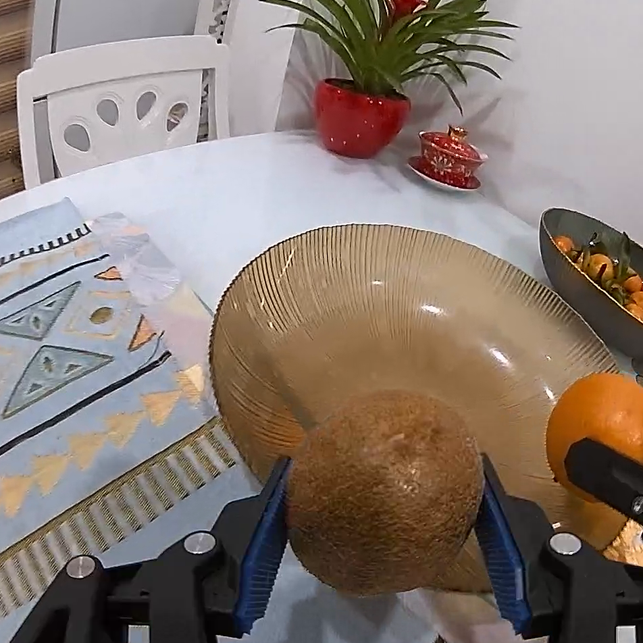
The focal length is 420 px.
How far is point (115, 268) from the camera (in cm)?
27.8
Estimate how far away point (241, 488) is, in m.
0.20
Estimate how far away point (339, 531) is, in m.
0.08
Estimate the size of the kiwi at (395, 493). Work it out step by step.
True size ~ 4.4 cm
Opposite edges: (287, 493), (481, 493)
Size in pixels = 481 - 287 = 194 px
